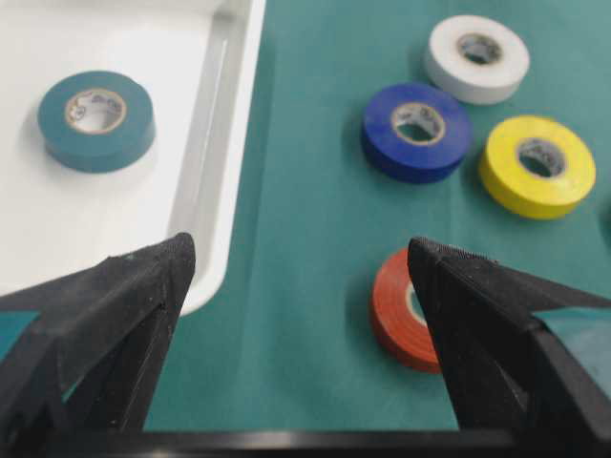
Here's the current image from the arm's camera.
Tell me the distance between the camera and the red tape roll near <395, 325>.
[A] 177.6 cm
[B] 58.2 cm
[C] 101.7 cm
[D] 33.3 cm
[D]
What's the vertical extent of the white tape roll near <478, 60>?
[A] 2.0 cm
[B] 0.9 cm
[A]
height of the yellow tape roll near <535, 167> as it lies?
2.0 cm.
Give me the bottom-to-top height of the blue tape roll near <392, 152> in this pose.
1.9 cm.
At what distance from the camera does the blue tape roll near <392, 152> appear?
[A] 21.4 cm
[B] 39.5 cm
[B]
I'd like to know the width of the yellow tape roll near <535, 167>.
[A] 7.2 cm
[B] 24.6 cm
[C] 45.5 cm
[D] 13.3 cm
[A]
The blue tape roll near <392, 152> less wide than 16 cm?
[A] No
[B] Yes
[B]
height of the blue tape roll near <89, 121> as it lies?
2.3 cm.
